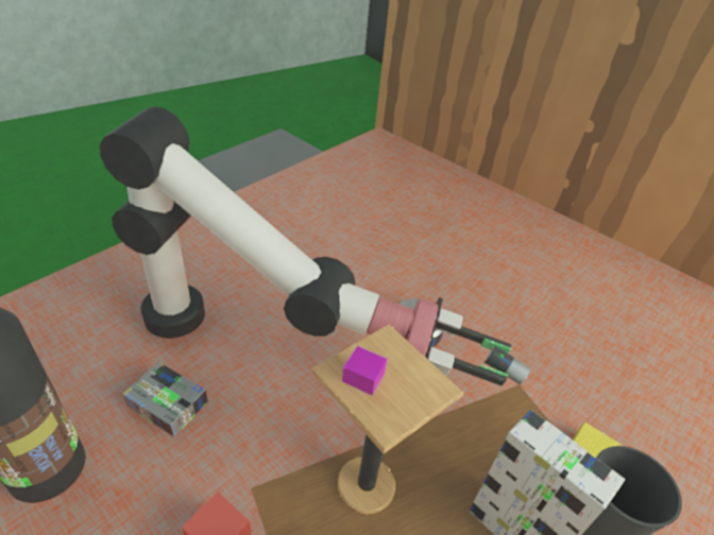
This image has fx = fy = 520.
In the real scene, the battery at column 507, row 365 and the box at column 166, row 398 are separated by 44 cm, point to point.
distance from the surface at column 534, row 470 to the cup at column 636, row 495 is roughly 18 cm
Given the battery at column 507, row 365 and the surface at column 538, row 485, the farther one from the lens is the battery at column 507, row 365.
